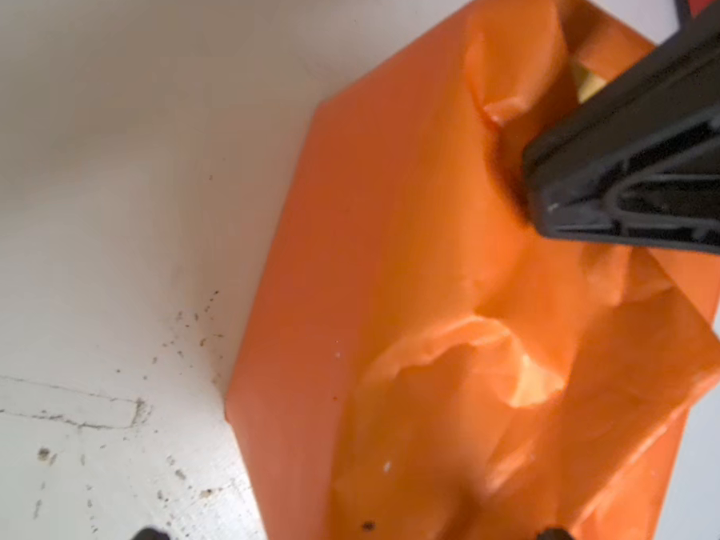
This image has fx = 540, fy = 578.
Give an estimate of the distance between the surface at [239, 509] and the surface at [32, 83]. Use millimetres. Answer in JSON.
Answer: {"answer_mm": 175}
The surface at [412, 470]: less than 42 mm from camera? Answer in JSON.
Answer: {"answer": false}
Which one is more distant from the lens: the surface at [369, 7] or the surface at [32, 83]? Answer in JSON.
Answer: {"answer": "surface at [369, 7]"}
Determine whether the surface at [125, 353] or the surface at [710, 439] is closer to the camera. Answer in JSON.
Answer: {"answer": "surface at [125, 353]"}
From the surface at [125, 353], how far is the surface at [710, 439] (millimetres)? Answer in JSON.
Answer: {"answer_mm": 330}
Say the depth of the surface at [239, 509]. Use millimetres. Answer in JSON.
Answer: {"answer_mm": 230}
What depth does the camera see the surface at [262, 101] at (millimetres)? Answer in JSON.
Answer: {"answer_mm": 216}
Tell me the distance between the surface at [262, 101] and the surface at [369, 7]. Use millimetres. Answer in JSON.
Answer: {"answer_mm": 61}
